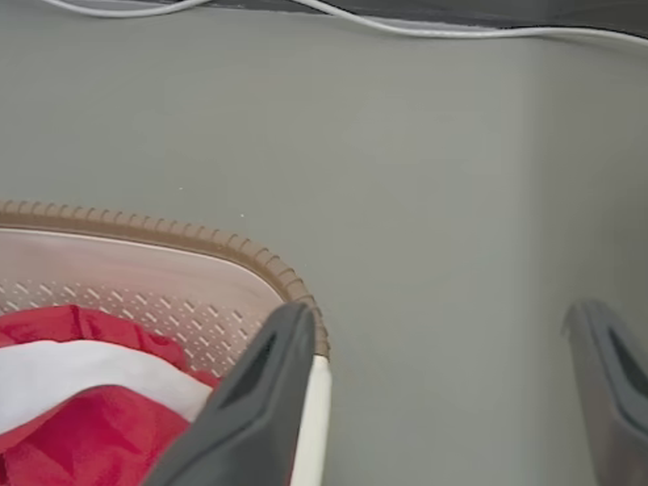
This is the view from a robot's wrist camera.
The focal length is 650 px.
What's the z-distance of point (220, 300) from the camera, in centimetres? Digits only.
28.8
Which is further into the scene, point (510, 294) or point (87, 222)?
point (510, 294)
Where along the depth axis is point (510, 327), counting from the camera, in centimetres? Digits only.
36.7
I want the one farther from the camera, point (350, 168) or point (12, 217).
point (350, 168)
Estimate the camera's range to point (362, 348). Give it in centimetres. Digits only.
37.3
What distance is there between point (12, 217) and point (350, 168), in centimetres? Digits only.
22.0
